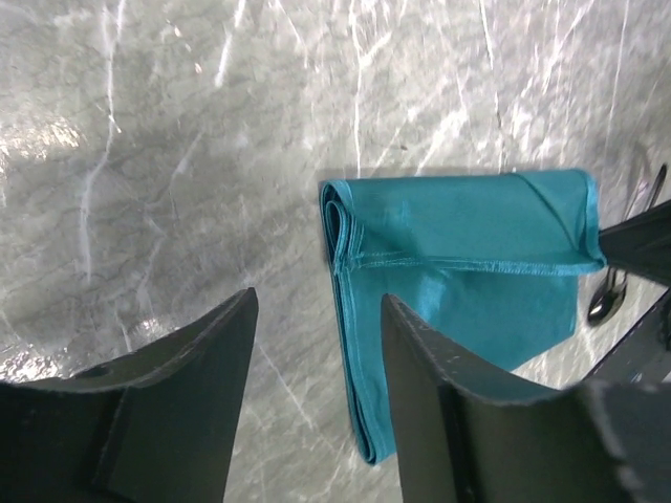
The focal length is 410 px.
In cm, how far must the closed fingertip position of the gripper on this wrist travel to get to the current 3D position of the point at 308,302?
8.5

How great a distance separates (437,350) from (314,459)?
0.647 ft

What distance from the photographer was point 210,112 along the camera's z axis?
18.8 cm

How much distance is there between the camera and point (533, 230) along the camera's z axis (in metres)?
0.29

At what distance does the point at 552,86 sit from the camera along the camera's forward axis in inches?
12.73

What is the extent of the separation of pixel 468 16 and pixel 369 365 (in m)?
0.23

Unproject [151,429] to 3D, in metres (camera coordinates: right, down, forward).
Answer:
(-0.030, 0.029, 0.066)

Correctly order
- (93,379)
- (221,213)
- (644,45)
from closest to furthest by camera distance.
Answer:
(93,379) < (221,213) < (644,45)

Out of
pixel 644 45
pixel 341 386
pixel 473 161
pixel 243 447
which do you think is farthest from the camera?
pixel 644 45

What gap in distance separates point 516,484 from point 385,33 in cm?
24.1

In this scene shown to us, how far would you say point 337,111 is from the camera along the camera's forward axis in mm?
224

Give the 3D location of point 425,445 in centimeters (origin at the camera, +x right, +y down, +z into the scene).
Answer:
(1.7, 3.6, 7.6)

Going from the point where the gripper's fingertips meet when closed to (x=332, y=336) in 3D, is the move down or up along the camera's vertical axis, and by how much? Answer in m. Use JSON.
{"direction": "down", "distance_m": 0.032}

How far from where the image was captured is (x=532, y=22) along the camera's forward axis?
11.76 inches

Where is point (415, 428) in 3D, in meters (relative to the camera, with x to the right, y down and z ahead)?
(0.017, 0.036, 0.084)

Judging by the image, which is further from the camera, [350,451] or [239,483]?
[350,451]

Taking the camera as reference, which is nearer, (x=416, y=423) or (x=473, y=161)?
(x=416, y=423)

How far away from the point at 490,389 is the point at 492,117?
0.27 metres

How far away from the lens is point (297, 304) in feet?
0.75

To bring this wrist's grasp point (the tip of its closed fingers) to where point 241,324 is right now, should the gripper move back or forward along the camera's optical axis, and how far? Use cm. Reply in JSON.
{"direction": "back", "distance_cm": 2.2}

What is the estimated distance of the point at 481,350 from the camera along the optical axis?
312 mm

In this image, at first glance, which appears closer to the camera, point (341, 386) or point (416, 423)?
point (416, 423)

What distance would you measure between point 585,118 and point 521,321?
188mm

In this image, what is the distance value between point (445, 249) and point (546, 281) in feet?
0.47

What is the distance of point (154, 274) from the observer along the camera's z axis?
7.35 inches

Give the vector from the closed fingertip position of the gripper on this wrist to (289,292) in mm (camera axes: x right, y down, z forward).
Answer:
(-18, 4, 77)

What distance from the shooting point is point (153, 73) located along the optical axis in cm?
17.4
